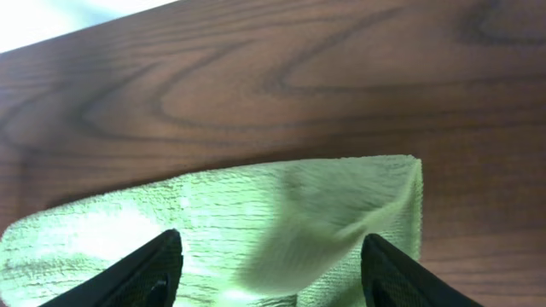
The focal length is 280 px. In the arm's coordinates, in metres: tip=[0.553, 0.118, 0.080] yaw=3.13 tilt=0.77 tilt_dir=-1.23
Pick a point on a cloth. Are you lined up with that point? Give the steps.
Cloth: at (274, 221)
Spot straight below the gripper: (306, 246)
Offset right in the picture: about -0.018 m
Offset up in the picture: about 0.014 m
Picture right, in the arm's axes = (cos(yaw), sin(yaw)) = (cos(3.13), sin(3.13)) = (-1.000, 0.012)
Picture up, in the arm's axes = (-sin(yaw), cos(yaw)) = (-0.012, -1.000)
Move = offset right * picture right + offset up * picture up = -0.018 * (-1.000, 0.012) + 0.014 * (-0.012, -1.000) = (0.018, -0.014) m
New position = tip + move = (0.553, 0.118) + (0.018, -0.014) = (0.571, 0.104) m
Length of the move = sqrt(0.018^2 + (-0.014)^2) = 0.023 m
Lined up (within 0.02 m)? 0.023 >= 0.02, so no
